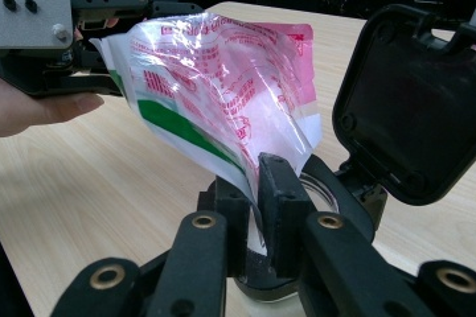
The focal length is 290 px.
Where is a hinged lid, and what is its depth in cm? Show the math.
Pixel: (419, 107)
Opposite edges: (394, 196), (442, 41)
Apparent size = √((442 - 394)² + (196 - 41)²) = 162 px
Physical size ≈ 6.8 cm
Distance = focal length · physical size / apparent size = 290 · 6.8 / 162 = 12.2 cm
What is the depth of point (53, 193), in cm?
30.4
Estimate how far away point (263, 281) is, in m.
0.12
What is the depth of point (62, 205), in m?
0.29
